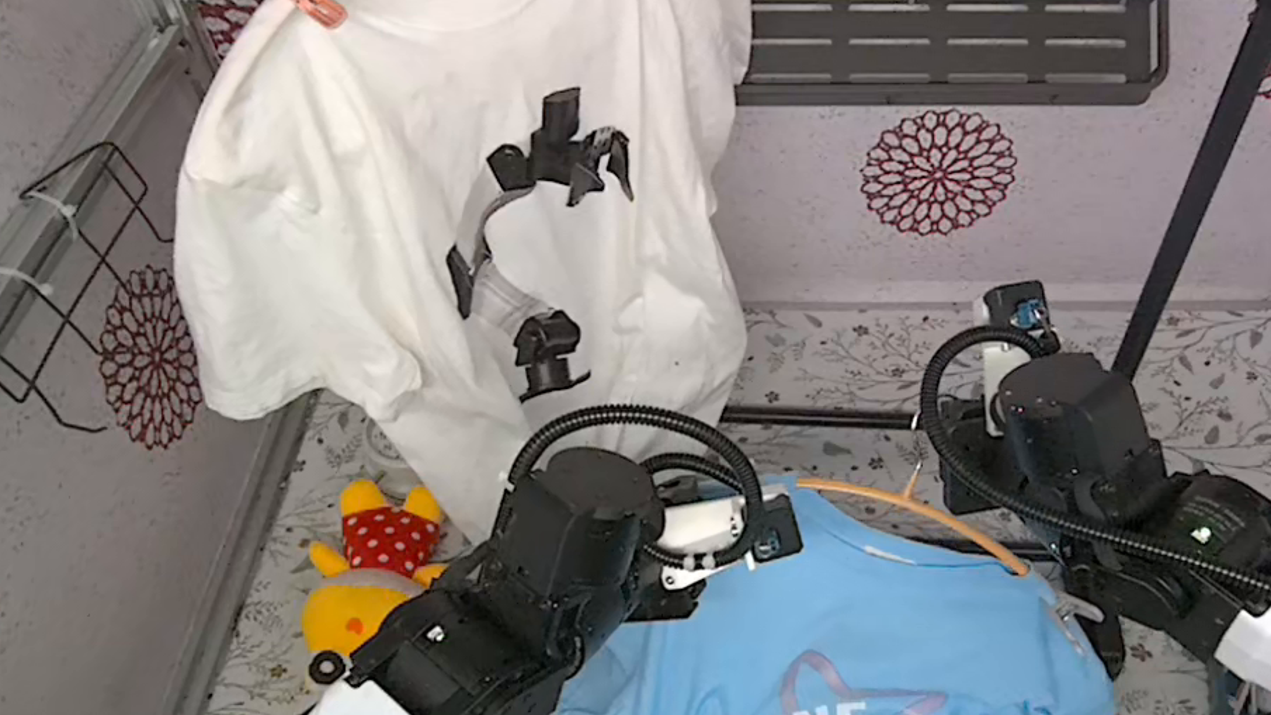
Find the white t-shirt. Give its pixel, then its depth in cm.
(455, 194), 73.7 cm
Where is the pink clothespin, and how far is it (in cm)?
(315, 3), 58.1 cm
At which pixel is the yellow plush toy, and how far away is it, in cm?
(381, 544), 95.8 cm
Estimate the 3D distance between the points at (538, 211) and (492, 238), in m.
0.04
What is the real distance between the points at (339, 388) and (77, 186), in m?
0.27
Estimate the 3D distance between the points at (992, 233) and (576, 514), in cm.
82.4
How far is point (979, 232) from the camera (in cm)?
121.2
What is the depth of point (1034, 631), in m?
0.79
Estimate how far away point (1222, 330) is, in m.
1.22
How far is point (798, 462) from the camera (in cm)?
109.5
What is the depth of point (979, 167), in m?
1.15
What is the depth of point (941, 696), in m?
0.79
